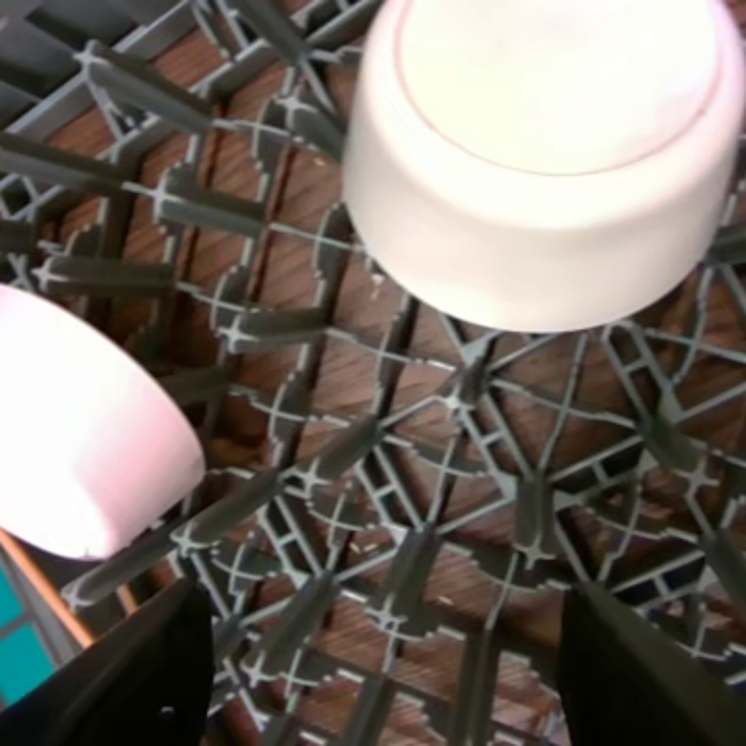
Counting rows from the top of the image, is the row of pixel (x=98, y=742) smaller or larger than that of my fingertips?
Larger
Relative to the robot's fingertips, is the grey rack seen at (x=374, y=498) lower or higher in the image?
Higher
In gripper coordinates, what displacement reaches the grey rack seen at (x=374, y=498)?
Left by 0.005m; down by 0.100m; forward by 0.170m
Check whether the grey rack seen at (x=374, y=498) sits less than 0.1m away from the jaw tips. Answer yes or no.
No
